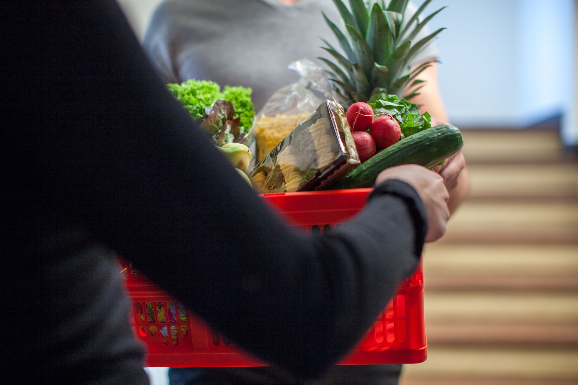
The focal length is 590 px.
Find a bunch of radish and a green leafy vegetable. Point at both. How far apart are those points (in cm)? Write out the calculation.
Bunch of radish: at (375, 127), depth ~ 79.6 cm
Green leafy vegetable: at (216, 108), depth ~ 86.2 cm
Offset in the image plane ~ 22.6 cm
Depth offset = 86.2 - 79.6 = 6.6 cm
Straight-line distance = sqrt(offset in the image plane**2 + depth offset**2) = sqrt(22.6**2 + 6.6**2) = 23.5 cm
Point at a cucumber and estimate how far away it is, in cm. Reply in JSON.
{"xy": [406, 154], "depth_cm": 73.3}
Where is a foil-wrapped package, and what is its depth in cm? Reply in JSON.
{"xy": [309, 154], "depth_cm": 72.6}
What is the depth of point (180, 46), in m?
1.147
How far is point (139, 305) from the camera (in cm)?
77.5
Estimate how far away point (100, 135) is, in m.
0.505
